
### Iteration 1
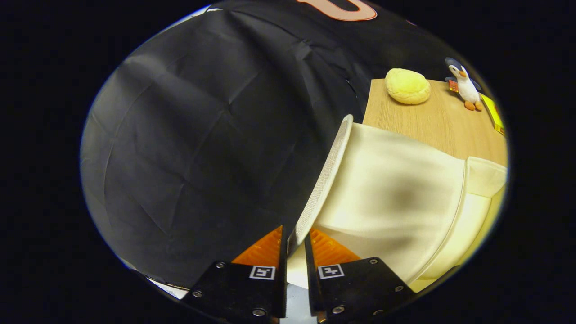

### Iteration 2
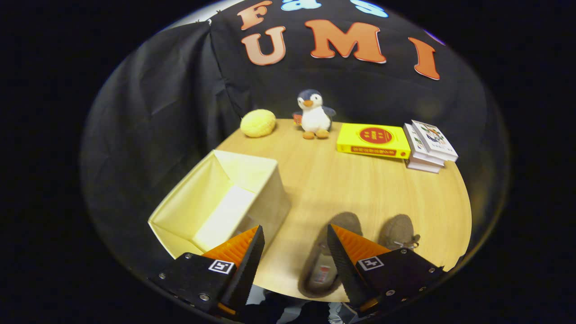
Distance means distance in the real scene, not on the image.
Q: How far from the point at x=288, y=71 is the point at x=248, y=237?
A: Straight line: 0.859 m.
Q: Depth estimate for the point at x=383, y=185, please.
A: The point at x=383, y=185 sits about 0.376 m away.
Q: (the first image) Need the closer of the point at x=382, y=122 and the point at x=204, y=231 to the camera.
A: The point at x=382, y=122 is closer to the camera.
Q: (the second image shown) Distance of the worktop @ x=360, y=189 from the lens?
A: 0.384 m or so.
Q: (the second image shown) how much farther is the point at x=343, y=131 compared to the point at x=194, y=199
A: About 0.237 m further away.
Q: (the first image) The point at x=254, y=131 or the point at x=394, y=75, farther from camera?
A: It would be the point at x=254, y=131.
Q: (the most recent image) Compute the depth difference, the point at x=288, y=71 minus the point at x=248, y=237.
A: Around 0.527 m deeper.
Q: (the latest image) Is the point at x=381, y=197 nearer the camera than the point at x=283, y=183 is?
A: yep
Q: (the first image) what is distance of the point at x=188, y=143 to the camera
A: Approximately 0.458 m.
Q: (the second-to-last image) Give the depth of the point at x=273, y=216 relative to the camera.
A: Estimated at 0.780 m.
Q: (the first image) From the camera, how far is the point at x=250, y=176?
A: Depth: 0.655 m.
